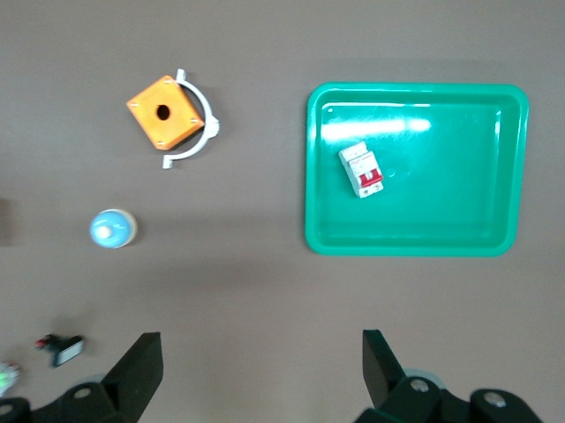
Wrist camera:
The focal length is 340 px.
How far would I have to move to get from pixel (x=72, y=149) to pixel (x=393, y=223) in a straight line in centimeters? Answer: Approximately 52.9 centimetres.
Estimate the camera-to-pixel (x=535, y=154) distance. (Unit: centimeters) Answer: Approximately 53.8 centimetres.
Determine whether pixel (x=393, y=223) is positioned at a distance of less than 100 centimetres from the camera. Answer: Yes.
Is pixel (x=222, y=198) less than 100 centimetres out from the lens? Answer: Yes.
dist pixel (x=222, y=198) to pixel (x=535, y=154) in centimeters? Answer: Approximately 50.3 centimetres.
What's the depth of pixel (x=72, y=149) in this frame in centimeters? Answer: Approximately 54.1 centimetres.
